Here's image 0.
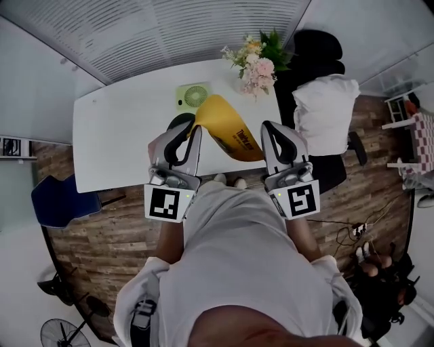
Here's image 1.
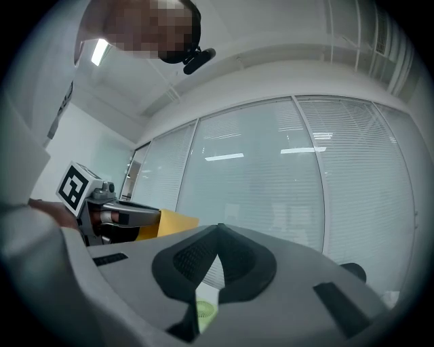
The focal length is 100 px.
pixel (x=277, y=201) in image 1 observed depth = 52.6 centimetres
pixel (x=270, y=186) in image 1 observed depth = 57.3 centimetres
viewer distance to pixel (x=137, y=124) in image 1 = 217.3 centimetres
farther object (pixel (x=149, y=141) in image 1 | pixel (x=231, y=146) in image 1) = Pixel (x=149, y=141) in image 1
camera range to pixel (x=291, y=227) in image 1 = 44.4 centimetres
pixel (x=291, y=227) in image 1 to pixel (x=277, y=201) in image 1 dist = 16.2 centimetres
